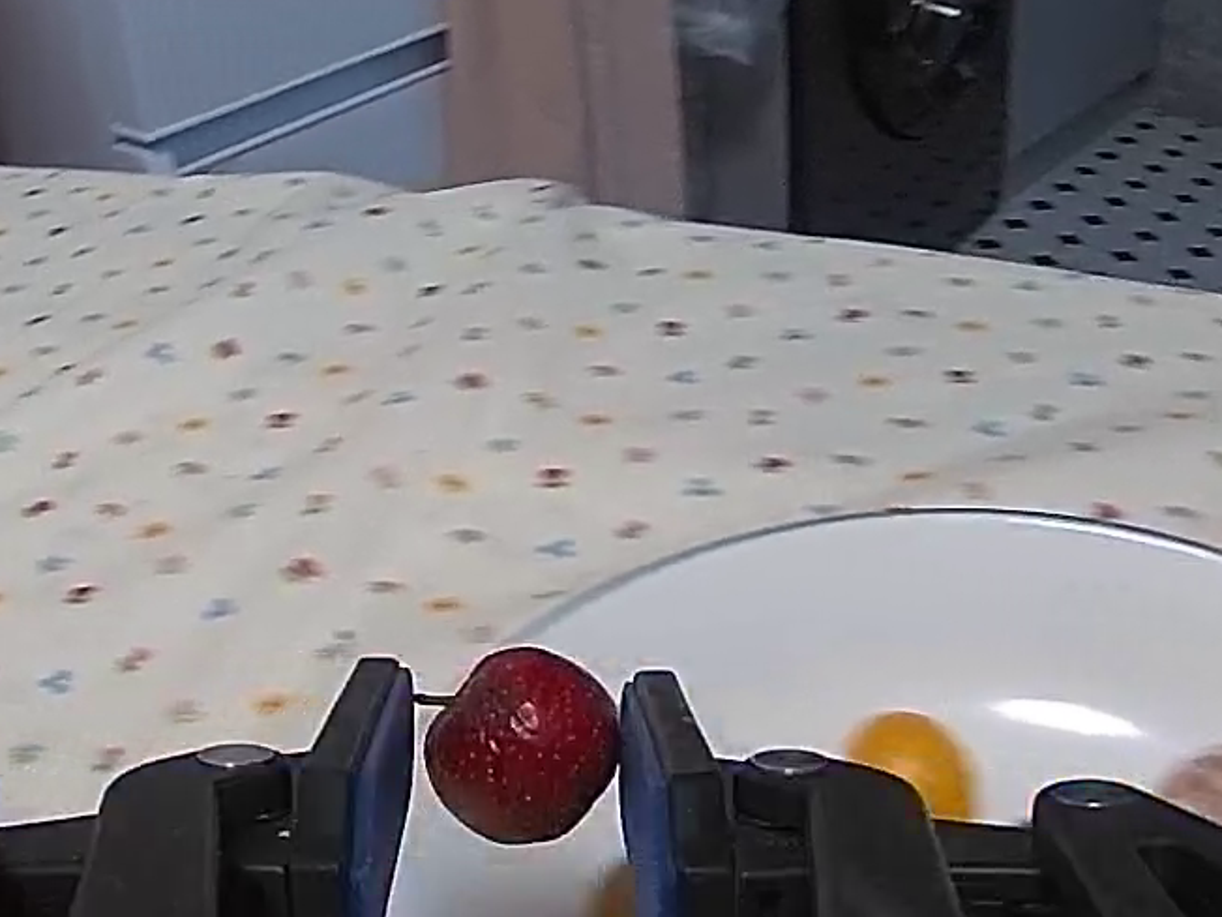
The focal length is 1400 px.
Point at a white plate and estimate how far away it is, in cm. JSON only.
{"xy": [1063, 644], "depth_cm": 25.0}
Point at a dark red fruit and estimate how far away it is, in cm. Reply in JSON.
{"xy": [521, 745], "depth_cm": 12.8}
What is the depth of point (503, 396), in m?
0.389
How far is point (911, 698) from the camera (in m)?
0.252
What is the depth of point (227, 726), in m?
0.284
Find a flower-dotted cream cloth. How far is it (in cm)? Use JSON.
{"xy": [94, 466], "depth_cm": 37.3}
